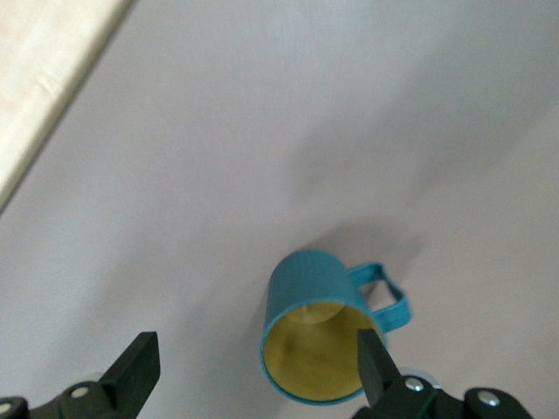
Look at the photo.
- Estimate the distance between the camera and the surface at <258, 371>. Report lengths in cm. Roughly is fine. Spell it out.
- thirty-two centimetres
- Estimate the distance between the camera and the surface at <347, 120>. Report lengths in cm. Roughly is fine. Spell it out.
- twenty-seven centimetres
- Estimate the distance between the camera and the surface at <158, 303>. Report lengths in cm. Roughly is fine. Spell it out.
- thirty centimetres
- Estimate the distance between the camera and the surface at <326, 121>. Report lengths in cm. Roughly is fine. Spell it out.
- twenty-seven centimetres
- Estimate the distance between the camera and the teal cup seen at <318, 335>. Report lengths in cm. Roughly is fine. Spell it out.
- twenty-eight centimetres
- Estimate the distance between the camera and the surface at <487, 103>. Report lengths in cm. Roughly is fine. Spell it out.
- twenty-six centimetres
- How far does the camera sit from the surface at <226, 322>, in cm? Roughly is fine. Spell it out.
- thirty-one centimetres
